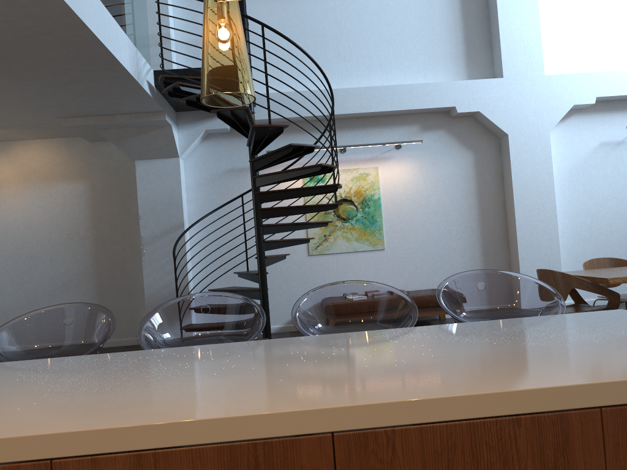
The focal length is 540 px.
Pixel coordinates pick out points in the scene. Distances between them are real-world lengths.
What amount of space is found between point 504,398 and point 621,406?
252mm

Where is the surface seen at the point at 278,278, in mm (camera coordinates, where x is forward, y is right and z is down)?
(7756, -494, 625)

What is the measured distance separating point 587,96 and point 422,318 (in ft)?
12.9

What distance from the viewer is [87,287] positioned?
7632 millimetres

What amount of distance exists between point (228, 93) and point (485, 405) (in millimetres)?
1046

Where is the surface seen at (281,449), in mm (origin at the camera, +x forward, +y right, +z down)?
(1097, -65, 433)

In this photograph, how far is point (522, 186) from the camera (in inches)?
301

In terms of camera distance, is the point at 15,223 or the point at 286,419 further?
the point at 15,223

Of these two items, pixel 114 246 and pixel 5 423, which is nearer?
pixel 5 423

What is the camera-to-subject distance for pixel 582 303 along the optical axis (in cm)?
502

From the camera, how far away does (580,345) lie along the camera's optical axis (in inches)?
58.6

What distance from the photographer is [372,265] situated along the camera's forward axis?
25.7ft

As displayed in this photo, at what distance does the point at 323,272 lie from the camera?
7785mm

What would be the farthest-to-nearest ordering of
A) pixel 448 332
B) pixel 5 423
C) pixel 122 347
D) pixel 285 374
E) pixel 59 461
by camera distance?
pixel 122 347
pixel 448 332
pixel 285 374
pixel 5 423
pixel 59 461

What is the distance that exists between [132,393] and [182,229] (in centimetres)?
624

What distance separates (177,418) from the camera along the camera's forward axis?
110 centimetres

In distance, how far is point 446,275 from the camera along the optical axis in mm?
7865

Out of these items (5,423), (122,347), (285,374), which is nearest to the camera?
(5,423)

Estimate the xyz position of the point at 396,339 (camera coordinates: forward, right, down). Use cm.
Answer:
(179, 27, 34)

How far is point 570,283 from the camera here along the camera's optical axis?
4.53 m

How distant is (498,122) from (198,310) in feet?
20.8

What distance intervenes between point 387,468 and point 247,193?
6.31 meters

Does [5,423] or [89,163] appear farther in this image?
[89,163]
